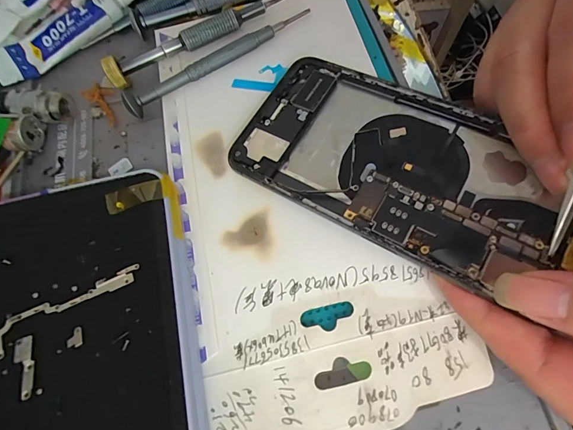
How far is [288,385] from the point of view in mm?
138

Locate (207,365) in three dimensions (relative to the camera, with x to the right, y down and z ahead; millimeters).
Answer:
(-32, 61, 145)

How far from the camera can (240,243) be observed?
0.533ft

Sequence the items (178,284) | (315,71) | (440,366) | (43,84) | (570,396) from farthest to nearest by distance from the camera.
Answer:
(43,84) > (315,71) > (178,284) > (440,366) > (570,396)

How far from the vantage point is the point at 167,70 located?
0.210m

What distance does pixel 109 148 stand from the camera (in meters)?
0.200

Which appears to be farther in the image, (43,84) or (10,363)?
(43,84)

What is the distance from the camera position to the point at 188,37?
205mm

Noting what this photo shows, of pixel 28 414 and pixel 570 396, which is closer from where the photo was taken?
pixel 570 396

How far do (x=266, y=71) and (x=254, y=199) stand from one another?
80 millimetres

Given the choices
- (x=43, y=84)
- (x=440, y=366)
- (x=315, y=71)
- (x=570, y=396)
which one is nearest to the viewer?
(x=570, y=396)

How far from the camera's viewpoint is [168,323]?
14.8 cm

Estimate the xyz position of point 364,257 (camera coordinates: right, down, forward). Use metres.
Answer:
(0.034, 0.018, 0.152)

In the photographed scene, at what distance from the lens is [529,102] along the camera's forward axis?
5.18 inches

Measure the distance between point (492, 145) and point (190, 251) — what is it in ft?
0.477

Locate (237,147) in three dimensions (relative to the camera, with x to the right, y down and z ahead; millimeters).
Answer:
(-25, -34, 176)

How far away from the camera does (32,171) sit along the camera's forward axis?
197 millimetres

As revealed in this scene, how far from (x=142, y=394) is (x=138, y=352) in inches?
0.60

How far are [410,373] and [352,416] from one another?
27 mm

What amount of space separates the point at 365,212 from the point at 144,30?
18.6cm

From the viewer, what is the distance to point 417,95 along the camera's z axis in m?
0.166

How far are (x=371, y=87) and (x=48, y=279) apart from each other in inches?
6.91
